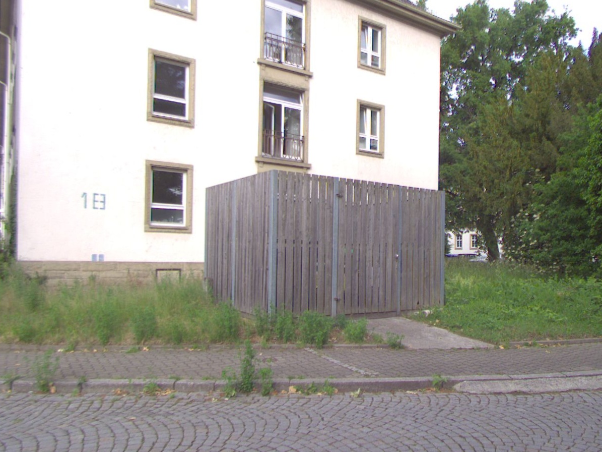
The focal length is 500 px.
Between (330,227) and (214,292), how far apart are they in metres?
3.11

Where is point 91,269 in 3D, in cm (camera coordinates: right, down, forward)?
(-634, 129, 1587)

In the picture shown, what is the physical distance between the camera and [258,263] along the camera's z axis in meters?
8.84

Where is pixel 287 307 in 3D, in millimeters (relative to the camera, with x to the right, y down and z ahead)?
(-226, 1337, 8479)

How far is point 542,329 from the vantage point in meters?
7.91

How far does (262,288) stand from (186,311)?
1641mm

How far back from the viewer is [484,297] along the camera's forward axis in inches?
398

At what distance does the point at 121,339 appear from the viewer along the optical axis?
25.2 ft

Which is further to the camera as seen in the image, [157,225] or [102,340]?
[157,225]

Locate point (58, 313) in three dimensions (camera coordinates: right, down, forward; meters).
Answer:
(-3.83, 1.34, 8.31)

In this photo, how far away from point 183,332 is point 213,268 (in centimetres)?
315

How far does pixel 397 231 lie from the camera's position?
9720 mm

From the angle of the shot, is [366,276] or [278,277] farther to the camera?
[366,276]

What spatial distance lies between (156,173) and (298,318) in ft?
46.5

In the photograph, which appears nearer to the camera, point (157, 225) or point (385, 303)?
point (385, 303)

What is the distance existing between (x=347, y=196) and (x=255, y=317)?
2.86 m

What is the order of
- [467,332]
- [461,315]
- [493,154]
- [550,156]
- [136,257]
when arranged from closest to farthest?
1. [467,332]
2. [461,315]
3. [136,257]
4. [550,156]
5. [493,154]

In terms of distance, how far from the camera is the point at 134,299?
907cm

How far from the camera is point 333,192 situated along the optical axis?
9.03 metres

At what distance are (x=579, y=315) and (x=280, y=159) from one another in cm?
1260

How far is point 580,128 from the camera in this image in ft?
55.5

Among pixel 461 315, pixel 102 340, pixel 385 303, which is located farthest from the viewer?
pixel 385 303

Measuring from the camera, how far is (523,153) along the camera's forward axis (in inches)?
885
